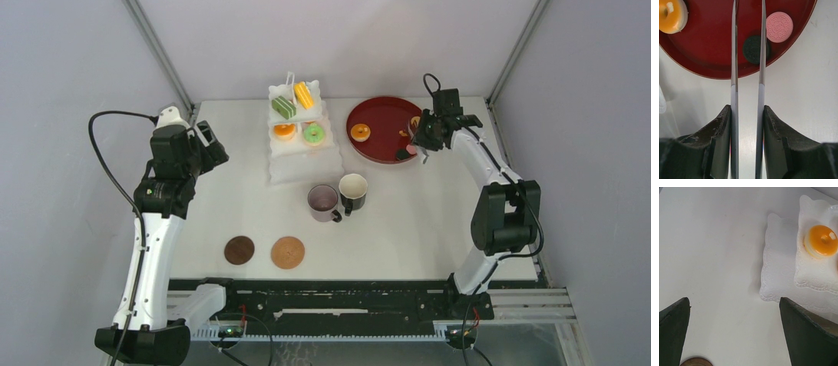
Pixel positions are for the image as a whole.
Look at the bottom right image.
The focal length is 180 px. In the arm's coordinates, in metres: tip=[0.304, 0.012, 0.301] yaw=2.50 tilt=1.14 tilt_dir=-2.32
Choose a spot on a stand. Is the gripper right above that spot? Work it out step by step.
Stand: pixel (780, 275)
Where the gripper would land: (709, 317)
Gap right in the image: about 0.185 m
Gap up in the image: about 0.110 m
Image right, in the arm's axes = (cos(yaw), sin(yaw)) = (cos(2.50), sin(2.50)) = (-0.801, 0.598)
Image up, in the arm's axes = (-sin(yaw), cos(yaw)) = (-0.598, -0.801)
Move = gap right * image right + gap up * image up = 0.185 * (-0.801, 0.598) + 0.110 * (-0.598, -0.801) = (-0.214, 0.023) m
Goal = tip + move = (0.304, 0.012) + (-0.214, 0.023) = (0.090, 0.035) m
Length of the move = sqrt((-0.214)^2 + 0.023^2) = 0.215 m
Lined up (within 0.02 m)? 0.215 >= 0.02, so no
